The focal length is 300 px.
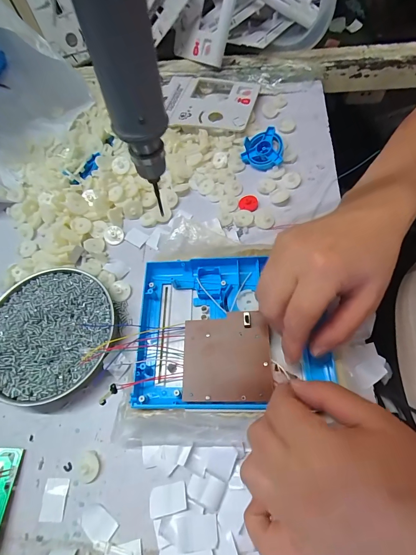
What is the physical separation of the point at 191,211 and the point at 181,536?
0.32 meters

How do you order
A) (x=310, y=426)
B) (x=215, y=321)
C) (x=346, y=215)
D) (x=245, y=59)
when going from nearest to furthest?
(x=310, y=426)
(x=346, y=215)
(x=215, y=321)
(x=245, y=59)

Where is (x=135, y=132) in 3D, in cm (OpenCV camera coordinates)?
(-4.3, -8.5, 17.5)

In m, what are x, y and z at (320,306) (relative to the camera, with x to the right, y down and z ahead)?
(0.076, 0.019, 0.200)

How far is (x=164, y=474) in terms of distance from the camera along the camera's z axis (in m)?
0.25

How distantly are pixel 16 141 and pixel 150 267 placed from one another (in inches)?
13.30

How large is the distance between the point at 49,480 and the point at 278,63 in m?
0.61

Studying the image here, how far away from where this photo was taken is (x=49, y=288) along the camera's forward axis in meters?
0.31

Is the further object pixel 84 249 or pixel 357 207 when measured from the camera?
pixel 84 249

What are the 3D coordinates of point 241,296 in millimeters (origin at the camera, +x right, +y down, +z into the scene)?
(32, 18, 283)

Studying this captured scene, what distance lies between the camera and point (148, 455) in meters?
0.25

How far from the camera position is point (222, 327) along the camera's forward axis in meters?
0.26

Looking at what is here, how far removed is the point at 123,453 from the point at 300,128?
448 mm

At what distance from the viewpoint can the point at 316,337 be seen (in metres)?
0.22

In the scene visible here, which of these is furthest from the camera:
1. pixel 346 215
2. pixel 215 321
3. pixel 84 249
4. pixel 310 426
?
pixel 84 249

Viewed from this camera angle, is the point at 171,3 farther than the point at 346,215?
Yes

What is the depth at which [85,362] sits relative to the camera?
28.3 cm

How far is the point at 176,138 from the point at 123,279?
22.1 centimetres

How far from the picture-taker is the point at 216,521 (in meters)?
0.23

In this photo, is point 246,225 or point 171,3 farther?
point 171,3

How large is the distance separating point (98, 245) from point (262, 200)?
0.687ft

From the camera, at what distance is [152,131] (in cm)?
17.8

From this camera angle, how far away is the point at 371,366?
26.9 cm
